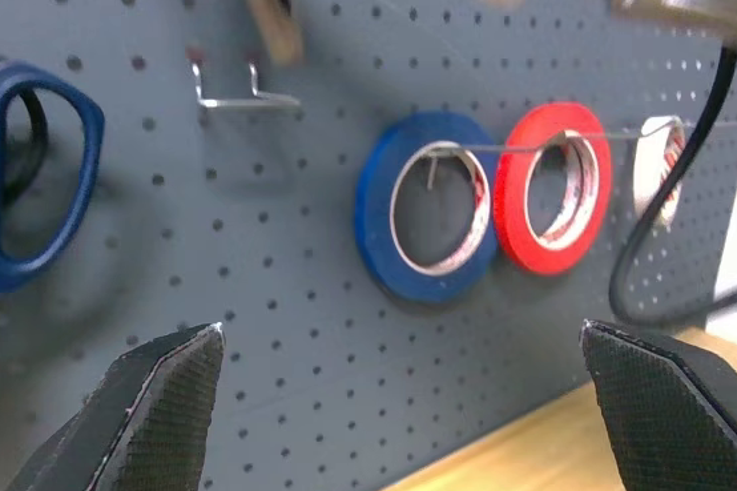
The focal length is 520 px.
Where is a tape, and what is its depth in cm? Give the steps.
Pixel: (406, 143)
Edges: (423, 113), (426, 302)
Size in the image = √((426 − 423)² + (302 − 113)²) = 189 px
Actual size ≈ 11.5 cm
Depth = focal length × actual size ÷ size in the image = 520 × 11.5 ÷ 189 = 31.6 cm
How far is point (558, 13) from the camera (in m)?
0.34
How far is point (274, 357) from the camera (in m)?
0.30
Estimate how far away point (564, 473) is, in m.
0.38
